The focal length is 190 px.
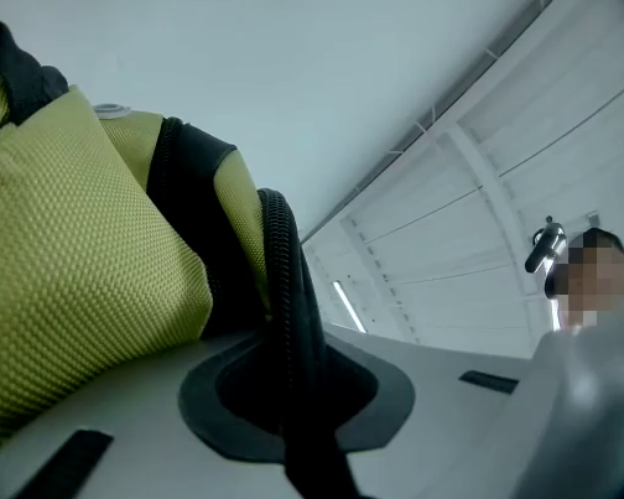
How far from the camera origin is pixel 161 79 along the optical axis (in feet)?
0.679

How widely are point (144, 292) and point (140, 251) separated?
0.018 m

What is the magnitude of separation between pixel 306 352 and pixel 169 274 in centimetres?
7.7

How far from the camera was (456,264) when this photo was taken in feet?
5.887

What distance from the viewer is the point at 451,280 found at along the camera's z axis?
6.263 ft

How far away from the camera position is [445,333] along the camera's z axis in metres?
2.168

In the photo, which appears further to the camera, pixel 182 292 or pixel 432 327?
pixel 432 327

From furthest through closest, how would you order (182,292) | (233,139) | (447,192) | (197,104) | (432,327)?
(432,327)
(447,192)
(233,139)
(197,104)
(182,292)

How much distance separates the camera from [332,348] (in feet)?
0.278

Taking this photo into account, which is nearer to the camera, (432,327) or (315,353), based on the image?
(315,353)

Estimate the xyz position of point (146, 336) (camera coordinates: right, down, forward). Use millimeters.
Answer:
(-74, 42, 64)

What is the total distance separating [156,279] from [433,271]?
2.560 meters

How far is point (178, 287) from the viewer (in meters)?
0.080

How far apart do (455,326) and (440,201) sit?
60.66 inches

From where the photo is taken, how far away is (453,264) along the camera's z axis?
1.824 m

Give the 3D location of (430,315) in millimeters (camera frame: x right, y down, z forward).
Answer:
(1608, 909, 2318)

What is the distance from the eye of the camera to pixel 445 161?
147.9 cm
